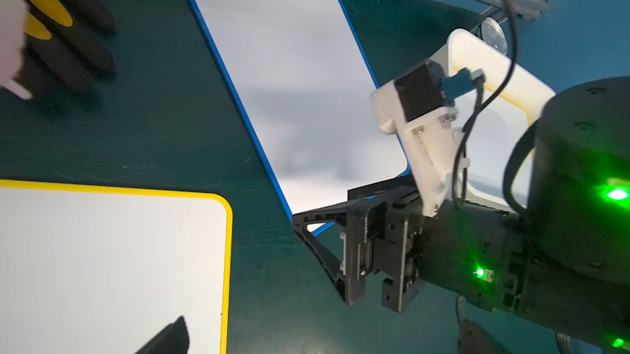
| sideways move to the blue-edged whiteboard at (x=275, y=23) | Left: 2.2 in. |
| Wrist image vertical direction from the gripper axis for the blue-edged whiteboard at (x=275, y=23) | Up. |
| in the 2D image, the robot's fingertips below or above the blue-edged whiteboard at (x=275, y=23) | Below. |
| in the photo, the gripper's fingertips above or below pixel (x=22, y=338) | Above. |
